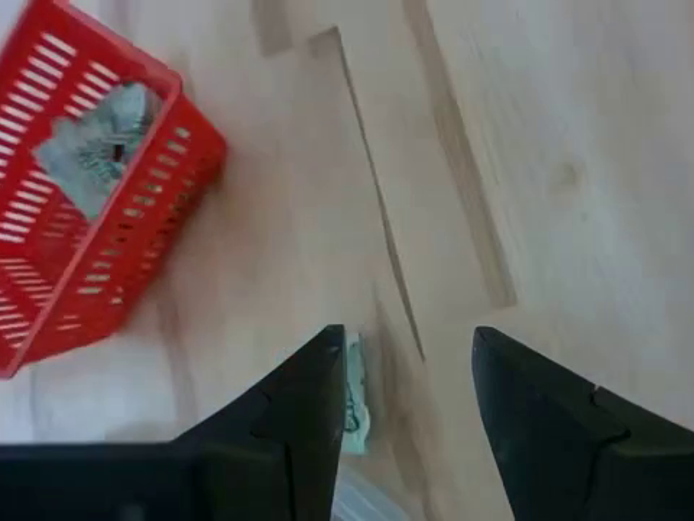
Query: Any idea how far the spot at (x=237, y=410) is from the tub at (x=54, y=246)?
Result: About 10.5 inches, straight-line.
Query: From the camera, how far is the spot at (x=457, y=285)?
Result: About 7.7 inches from the camera.
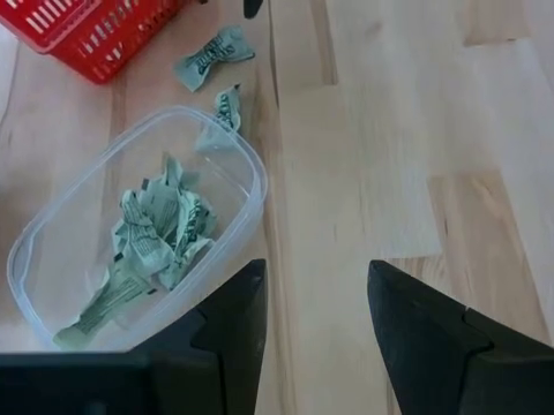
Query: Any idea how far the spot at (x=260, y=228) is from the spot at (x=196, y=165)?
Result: About 2.6 inches, straight-line.
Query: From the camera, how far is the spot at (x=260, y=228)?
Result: About 9.3 inches from the camera.
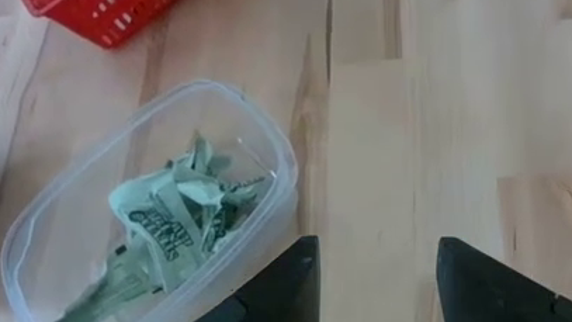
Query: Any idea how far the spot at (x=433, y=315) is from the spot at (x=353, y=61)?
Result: About 6.0 inches, straight-line.
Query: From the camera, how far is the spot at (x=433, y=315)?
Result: About 7.9 inches from the camera.
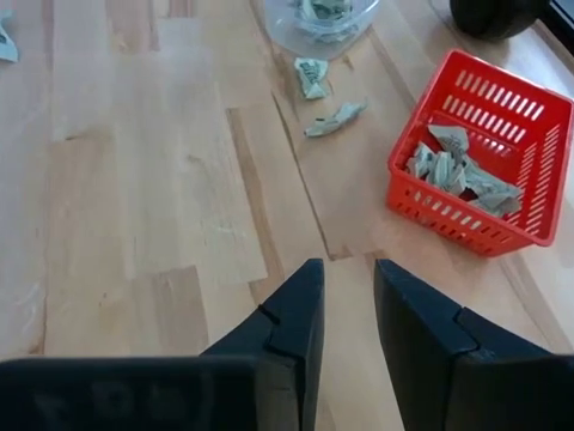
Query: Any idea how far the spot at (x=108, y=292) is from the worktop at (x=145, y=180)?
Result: About 3.3 inches, straight-line.
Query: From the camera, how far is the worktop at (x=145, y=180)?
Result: About 11.5 inches from the camera.
